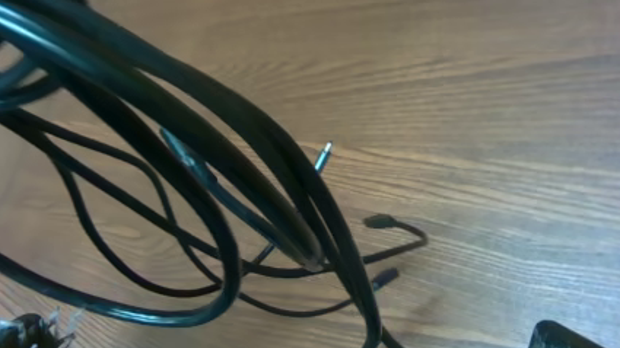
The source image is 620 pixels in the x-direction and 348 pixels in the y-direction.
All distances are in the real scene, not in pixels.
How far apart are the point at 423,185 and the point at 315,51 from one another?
267 millimetres

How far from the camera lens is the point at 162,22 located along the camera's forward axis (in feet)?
2.946

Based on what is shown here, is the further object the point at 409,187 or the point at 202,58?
the point at 202,58

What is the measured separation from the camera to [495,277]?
0.425 metres

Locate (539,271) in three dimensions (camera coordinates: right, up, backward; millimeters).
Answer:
(196, -84, -410)

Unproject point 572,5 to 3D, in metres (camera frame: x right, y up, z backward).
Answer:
(0.274, 0.176, -0.494)

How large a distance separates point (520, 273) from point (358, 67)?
317 mm

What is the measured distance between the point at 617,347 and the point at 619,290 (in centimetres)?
4.3

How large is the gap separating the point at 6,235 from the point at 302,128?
0.643m

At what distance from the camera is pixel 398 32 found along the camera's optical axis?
0.595 meters

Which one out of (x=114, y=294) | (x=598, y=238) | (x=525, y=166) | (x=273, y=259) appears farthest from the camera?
(x=114, y=294)

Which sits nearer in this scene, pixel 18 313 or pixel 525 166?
pixel 525 166

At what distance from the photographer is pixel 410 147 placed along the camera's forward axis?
521 mm

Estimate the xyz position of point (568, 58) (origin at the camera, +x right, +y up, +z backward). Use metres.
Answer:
(0.256, 0.115, -0.472)

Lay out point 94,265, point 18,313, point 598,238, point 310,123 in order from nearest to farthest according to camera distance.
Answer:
point 598,238 → point 310,123 → point 94,265 → point 18,313

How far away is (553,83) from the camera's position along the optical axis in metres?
0.470

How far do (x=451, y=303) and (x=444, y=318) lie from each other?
0.58 inches

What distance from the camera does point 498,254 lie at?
0.432 meters

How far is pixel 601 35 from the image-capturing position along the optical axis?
1.526ft

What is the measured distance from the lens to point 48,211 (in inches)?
32.62

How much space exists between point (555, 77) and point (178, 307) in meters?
0.501

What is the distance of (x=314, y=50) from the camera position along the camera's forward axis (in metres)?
0.657

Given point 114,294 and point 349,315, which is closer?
point 349,315
